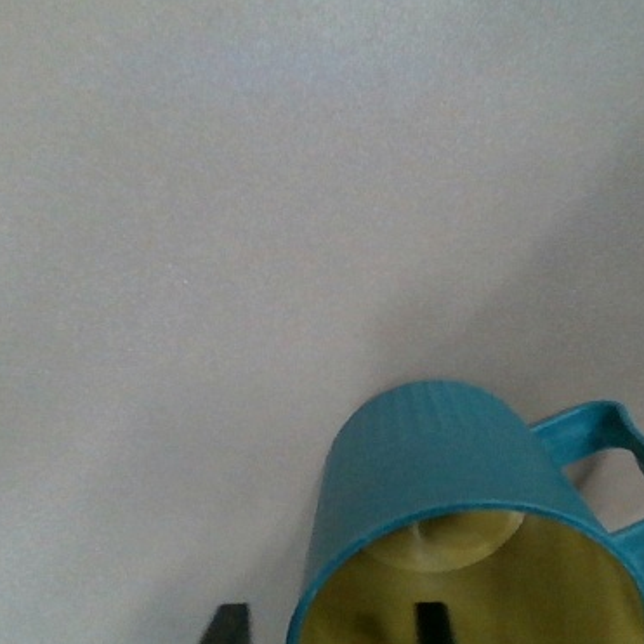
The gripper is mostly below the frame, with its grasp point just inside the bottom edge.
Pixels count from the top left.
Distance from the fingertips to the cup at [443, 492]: 5.0 cm.
